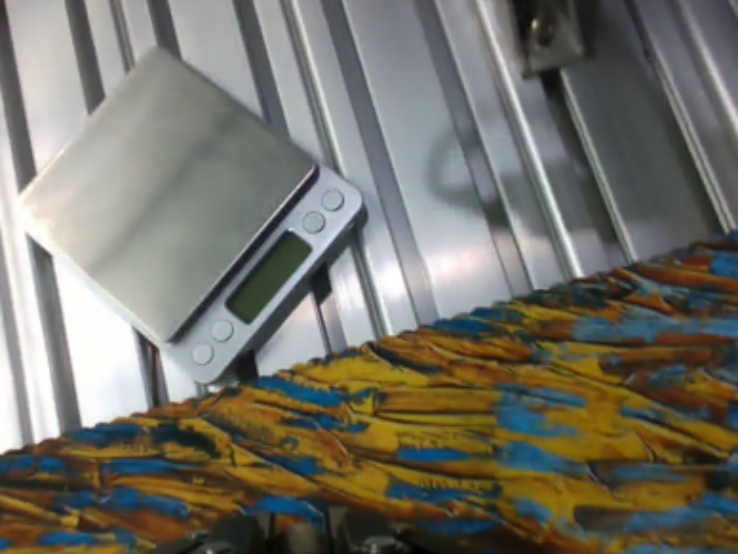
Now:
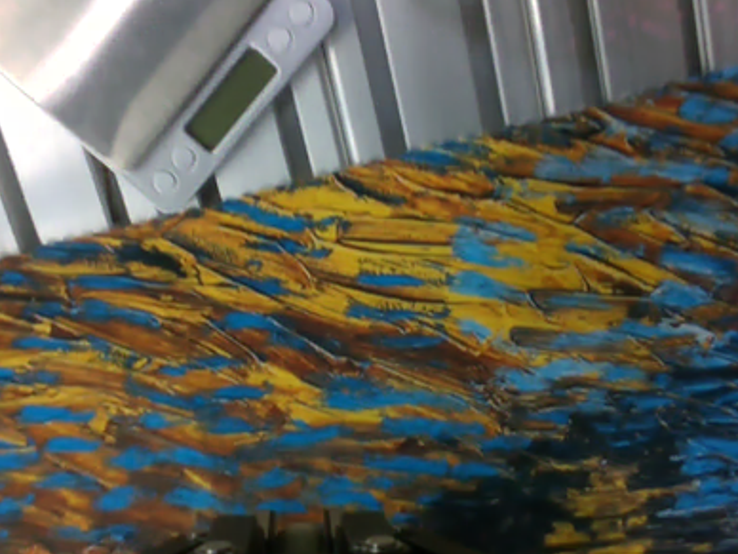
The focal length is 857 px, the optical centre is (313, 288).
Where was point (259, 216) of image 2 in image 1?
[295, 391]
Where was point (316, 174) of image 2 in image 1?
[351, 345]
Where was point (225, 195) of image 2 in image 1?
[262, 373]
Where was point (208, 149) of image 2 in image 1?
[246, 322]
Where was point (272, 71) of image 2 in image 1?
[308, 250]
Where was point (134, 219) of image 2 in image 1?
[173, 400]
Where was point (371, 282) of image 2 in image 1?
[412, 457]
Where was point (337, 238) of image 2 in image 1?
[374, 411]
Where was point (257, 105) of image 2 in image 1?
[294, 280]
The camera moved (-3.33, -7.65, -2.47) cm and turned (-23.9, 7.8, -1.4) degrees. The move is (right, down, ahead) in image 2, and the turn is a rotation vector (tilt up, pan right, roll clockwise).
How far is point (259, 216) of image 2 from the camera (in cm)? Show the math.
Match in image 1: (295, 391)
Lens distortion: small
With the camera's turn undone = (295, 391) rotated by (23.9, -7.8, 1.4) degrees = (174, 22)
Shift in y = 22 - 216 = -194 px
Pixels from centre = 22 - 288 = -266 px
Depth = (focal length * move down - pixels from centre * move ahead) / shift = (857 * (-7.65) - (-266) * (-2.47)) / (-194) = (-6556.05 - 657.02) / (-194) = -7213.07 / (-194) = 37.2 cm
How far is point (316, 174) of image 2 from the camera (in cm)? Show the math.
Match in image 1: (351, 345)
Lens distortion: small
With the camera's turn undone = (351, 345) rotated by (23.9, -7.8, 1.4) degrees = (234, -27)
Shift in y = -27 - 174 = -201 px
Pixels from centre = -27 - 288 = -315 px
Depth = (focal length * move down - pixels from centre * move ahead) / shift = (857 * (-7.65) - (-315) * (-2.47)) / (-201) = (-6556.05 - 778.05) / (-201) = -7334.1 / (-201) = 36.5 cm
